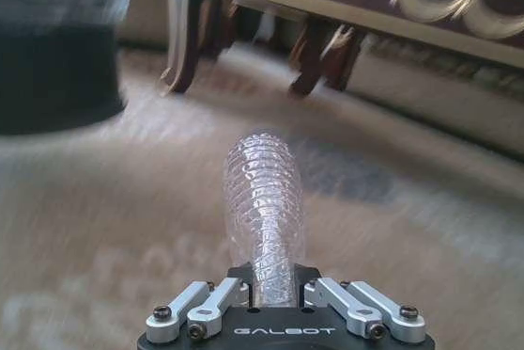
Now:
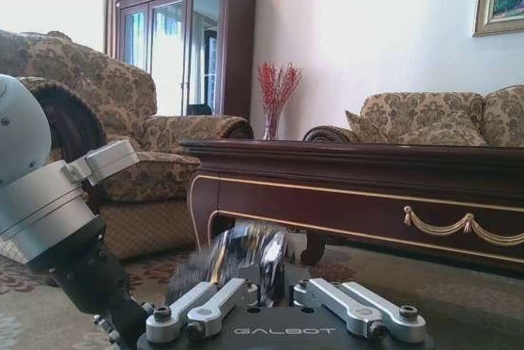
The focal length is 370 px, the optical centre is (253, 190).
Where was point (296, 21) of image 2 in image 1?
out of view
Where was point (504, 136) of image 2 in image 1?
out of view
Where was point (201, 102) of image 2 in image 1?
out of view
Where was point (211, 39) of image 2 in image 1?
out of view
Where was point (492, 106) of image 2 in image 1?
out of view
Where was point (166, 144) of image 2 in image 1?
out of view
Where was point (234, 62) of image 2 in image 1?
out of view
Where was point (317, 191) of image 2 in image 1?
out of view
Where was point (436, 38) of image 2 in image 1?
out of view
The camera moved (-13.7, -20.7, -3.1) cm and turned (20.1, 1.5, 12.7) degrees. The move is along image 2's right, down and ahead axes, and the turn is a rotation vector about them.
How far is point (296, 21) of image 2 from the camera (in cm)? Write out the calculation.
Same point in image 1: out of view, so can't triangulate
Depth by eye ≈ 317.1 cm
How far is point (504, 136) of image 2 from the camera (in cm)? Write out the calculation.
Same point in image 1: out of view, so can't triangulate
Depth by eye ≈ 210.0 cm
